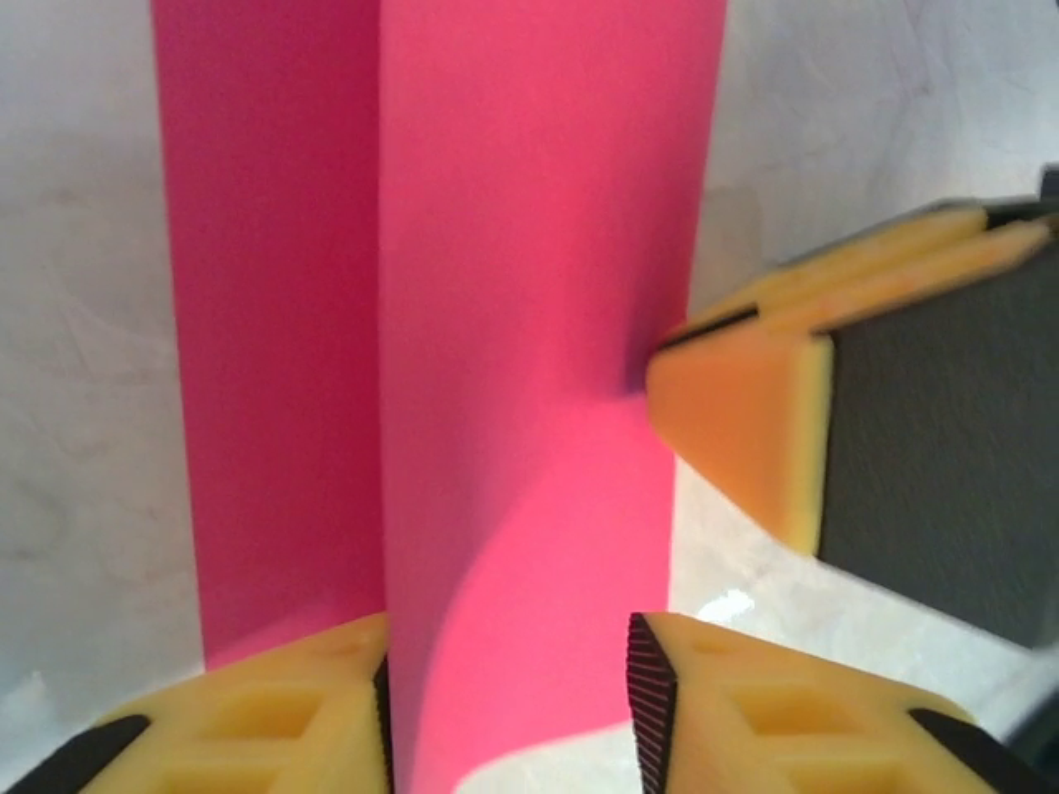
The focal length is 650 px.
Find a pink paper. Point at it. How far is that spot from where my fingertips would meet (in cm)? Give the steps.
Where the fingertips would meet: at (525, 644), depth ≈ 9.3 cm
Pink paper: at (267, 83), depth ≈ 8.5 cm
Ahead = object depth − fingertip depth = 8.5 − 9.3 = -0.8 cm
Right of the fingertips ≈ -3.4 cm
Down from the fingertips ≈ -7.7 cm
Straight-line distance = √(ahead² + right² + down²) = √((-0.8)² + (-3.4)² + (-7.7)²) = 8.5 cm
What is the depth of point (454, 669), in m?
0.12
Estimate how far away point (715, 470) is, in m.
0.11
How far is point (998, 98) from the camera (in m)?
0.18
